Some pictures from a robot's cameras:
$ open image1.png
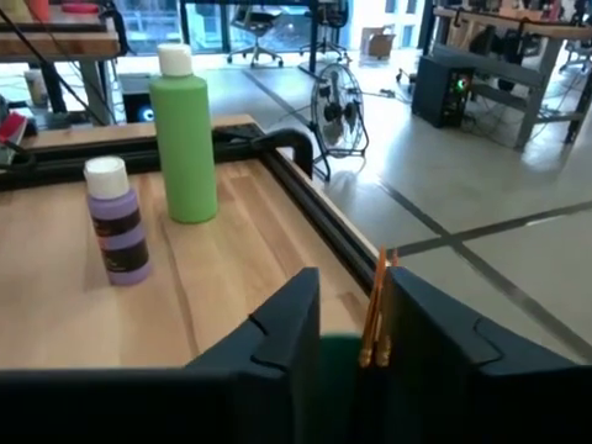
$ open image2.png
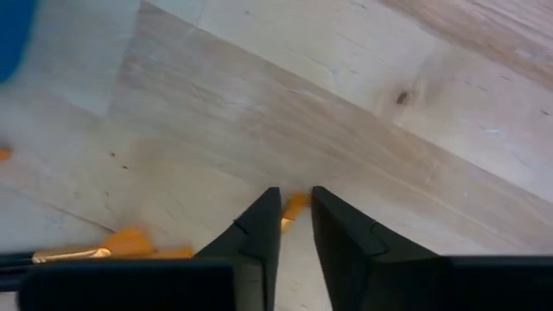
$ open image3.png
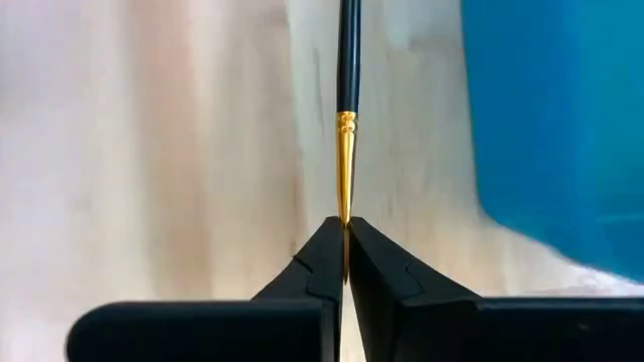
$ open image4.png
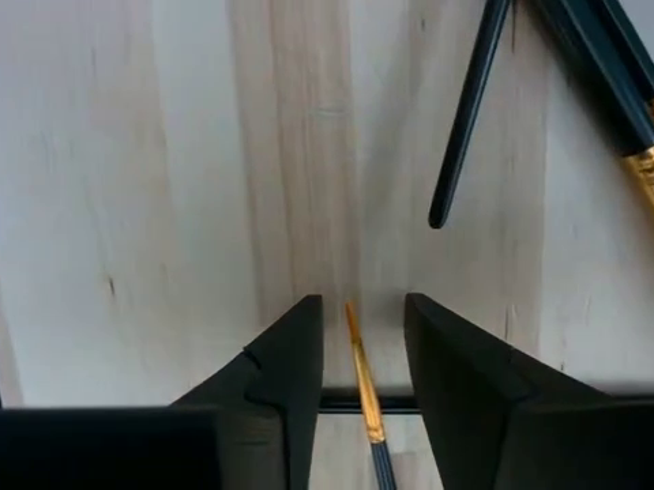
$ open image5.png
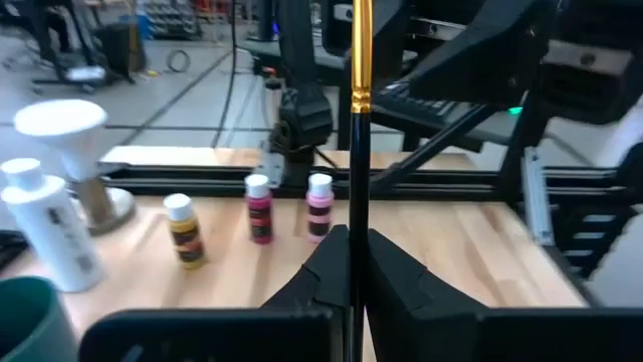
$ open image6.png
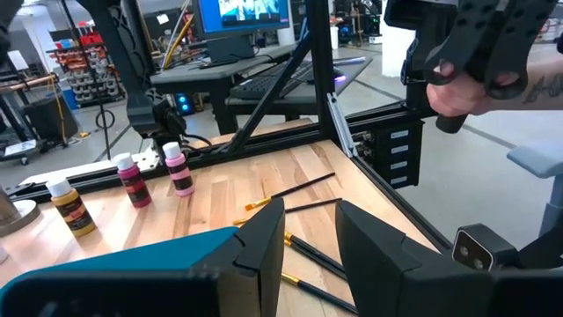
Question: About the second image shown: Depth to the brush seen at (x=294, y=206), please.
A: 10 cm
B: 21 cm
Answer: A

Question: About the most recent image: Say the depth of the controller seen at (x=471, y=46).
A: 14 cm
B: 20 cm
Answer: B

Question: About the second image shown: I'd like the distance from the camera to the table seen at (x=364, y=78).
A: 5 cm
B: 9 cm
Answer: B

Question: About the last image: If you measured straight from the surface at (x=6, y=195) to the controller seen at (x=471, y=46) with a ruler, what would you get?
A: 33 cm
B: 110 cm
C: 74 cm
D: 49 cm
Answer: C

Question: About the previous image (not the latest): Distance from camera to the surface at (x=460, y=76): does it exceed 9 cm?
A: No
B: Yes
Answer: B

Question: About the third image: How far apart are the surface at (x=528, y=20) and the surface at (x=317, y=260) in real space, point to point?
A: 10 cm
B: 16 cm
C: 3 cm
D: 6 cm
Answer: B

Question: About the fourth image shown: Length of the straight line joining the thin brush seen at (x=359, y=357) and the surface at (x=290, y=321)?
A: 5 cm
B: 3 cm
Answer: B

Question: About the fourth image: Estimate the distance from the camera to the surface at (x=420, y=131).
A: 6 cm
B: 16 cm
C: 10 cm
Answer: C

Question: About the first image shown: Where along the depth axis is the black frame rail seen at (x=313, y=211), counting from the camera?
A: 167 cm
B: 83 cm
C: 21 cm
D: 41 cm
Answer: D

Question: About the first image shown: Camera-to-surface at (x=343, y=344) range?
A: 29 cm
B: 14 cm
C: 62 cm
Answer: B

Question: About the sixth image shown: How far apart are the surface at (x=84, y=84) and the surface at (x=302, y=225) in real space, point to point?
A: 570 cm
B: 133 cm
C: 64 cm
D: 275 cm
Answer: A

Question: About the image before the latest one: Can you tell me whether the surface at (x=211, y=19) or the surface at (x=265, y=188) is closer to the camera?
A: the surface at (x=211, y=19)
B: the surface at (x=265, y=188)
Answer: B

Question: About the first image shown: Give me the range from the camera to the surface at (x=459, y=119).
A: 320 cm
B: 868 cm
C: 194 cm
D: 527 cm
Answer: A

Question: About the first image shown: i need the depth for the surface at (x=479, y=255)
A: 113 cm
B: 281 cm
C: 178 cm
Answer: C

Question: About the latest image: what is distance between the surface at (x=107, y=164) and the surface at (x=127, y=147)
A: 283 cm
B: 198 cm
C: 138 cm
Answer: A

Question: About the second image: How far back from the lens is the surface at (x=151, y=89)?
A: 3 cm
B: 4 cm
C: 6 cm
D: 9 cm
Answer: D

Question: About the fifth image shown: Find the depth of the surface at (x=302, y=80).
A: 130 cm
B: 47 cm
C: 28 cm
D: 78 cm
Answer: B

